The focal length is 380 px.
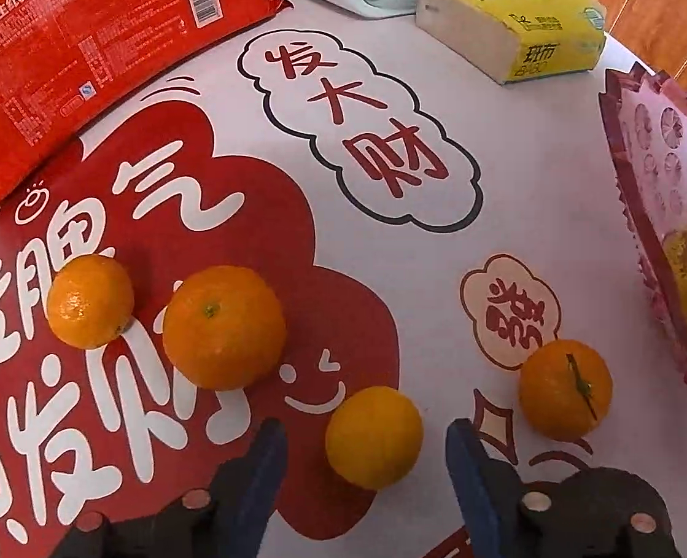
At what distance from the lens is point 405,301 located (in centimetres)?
15.9

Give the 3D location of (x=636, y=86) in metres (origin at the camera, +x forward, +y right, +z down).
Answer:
(0.152, 0.169, -0.124)

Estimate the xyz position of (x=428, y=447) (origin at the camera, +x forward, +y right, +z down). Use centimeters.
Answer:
(13.4, 3.3, 6.5)

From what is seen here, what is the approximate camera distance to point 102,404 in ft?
0.451

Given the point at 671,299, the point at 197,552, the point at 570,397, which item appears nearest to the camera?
the point at 197,552

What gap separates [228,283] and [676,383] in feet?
0.751

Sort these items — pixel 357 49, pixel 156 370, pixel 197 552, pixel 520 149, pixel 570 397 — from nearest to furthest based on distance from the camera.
pixel 197 552, pixel 570 397, pixel 156 370, pixel 520 149, pixel 357 49

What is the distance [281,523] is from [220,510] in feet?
0.220

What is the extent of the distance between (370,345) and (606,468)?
12.0 centimetres

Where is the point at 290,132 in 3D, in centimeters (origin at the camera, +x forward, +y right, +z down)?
(20.2, -3.0, -8.3)

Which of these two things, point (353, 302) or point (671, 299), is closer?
point (671, 299)

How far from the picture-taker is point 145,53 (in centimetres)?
20.5

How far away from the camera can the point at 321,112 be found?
0.687ft

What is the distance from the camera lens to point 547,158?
201 millimetres

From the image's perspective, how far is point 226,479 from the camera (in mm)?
79

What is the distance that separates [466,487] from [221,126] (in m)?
0.217

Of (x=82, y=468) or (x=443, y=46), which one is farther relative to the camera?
(x=443, y=46)

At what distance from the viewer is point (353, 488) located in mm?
127

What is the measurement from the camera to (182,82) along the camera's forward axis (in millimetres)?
229

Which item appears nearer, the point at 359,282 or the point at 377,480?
the point at 377,480

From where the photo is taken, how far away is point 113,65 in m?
0.192

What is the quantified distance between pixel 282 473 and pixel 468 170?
0.172 meters

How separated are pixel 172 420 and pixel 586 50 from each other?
1.231 ft
